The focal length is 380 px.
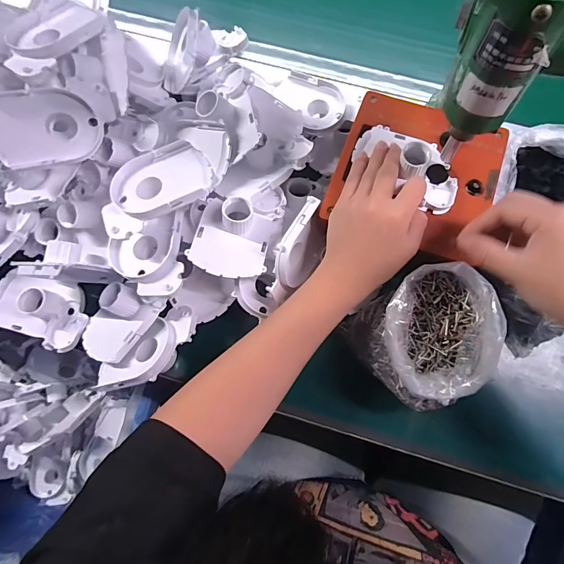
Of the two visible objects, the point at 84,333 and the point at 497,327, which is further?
the point at 84,333

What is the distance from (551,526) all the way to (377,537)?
0.46 meters

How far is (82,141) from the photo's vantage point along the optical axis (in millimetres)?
367

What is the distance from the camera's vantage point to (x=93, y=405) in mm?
661

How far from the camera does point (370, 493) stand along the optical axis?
0.41 meters

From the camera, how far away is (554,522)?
1.971ft

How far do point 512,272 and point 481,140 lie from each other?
0.17 meters

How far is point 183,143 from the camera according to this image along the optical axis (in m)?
0.37

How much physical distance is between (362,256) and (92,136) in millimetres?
271

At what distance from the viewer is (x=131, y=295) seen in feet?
1.25

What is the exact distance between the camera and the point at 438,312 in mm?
333

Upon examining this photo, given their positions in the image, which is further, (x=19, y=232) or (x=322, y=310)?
(x=19, y=232)

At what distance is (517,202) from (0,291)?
48.7cm

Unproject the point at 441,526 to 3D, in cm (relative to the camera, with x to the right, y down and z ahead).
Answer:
(19.9, 29.6, 45.8)

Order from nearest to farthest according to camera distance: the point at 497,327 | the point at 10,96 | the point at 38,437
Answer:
the point at 497,327
the point at 10,96
the point at 38,437

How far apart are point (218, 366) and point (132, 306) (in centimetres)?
11.5

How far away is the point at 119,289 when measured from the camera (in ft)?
1.24

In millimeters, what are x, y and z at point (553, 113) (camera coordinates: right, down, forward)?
(405, -251, 497)

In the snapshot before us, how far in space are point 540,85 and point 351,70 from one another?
28.6 cm

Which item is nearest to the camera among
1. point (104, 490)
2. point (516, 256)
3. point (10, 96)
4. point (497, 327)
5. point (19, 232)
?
point (516, 256)

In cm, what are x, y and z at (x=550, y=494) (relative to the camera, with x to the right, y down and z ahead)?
(25.3, 19.8, 33.5)

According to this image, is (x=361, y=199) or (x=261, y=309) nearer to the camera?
(x=361, y=199)

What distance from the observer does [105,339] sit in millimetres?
390
